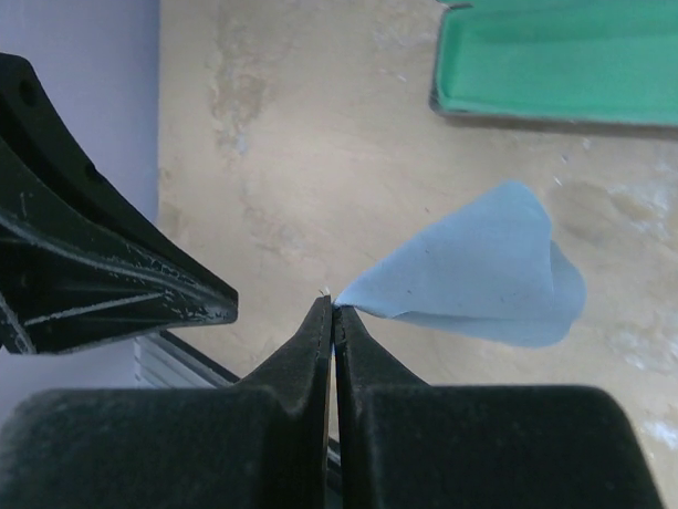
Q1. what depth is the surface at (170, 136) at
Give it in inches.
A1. Approximately 20 inches

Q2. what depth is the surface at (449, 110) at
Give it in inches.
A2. Approximately 11 inches

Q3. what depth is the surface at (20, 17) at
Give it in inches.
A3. Approximately 17 inches

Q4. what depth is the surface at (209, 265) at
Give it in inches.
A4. Approximately 20 inches

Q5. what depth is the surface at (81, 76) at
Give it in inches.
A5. Approximately 19 inches

